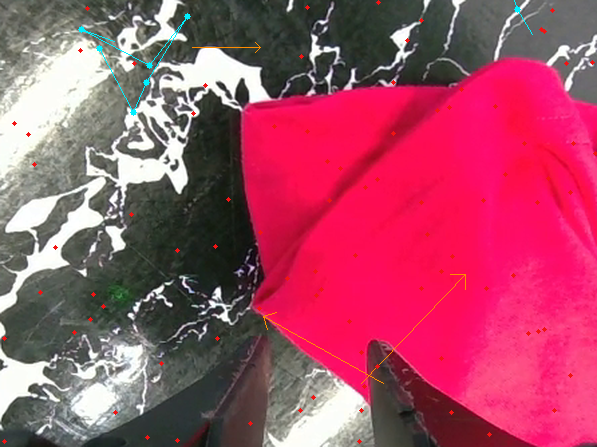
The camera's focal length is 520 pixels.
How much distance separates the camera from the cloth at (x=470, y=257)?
The camera is 155 mm from the cloth at (x=470, y=257).
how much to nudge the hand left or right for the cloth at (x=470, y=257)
From here, 45 mm to the right.
